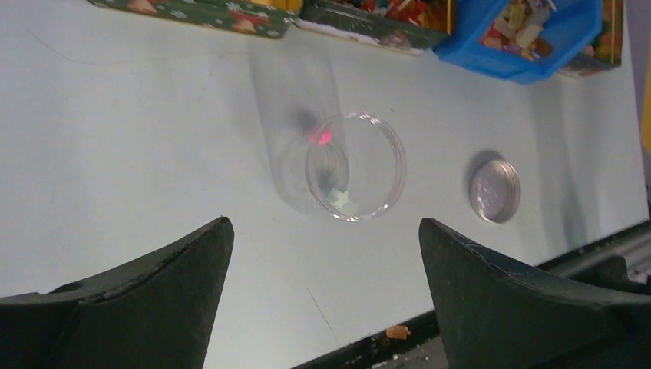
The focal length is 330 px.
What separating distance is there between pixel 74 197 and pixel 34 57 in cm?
10.9

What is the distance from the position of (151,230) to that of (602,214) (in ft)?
2.229

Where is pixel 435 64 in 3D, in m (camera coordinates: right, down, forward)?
(0.134, -0.150, 0.409)

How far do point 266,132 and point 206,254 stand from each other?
0.711 ft

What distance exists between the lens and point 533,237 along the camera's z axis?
48.1 cm

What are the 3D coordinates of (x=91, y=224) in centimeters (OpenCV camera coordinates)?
(-18.7, 3.1, 25.9)

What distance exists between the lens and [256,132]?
0.315 metres

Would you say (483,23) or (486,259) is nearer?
(486,259)

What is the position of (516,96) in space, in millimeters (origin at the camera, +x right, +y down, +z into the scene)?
(270, -127, 470)

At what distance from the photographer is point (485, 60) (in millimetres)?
377

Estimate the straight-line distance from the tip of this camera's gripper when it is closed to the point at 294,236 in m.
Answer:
0.185

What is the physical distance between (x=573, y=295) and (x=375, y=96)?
1.091ft

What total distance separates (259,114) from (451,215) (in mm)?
263

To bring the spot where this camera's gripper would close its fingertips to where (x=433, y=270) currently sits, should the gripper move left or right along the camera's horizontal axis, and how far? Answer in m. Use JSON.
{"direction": "right", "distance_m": 0.043}

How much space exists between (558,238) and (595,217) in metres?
0.106

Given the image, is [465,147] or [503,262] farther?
[465,147]

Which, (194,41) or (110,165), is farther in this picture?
(194,41)

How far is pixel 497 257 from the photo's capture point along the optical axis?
0.094m

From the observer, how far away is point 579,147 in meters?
0.533

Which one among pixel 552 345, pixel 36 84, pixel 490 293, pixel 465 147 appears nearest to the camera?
pixel 552 345

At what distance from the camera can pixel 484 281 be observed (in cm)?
8.6

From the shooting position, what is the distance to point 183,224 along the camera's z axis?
0.287 metres

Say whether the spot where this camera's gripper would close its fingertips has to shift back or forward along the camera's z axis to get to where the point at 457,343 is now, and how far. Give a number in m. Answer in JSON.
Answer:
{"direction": "back", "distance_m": 0.044}

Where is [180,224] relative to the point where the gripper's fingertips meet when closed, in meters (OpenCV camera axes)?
(-0.126, 0.016, 0.136)

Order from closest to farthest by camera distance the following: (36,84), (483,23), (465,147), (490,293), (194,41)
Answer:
(490,293)
(36,84)
(194,41)
(483,23)
(465,147)

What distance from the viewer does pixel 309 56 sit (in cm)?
34.0

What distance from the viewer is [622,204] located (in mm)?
585
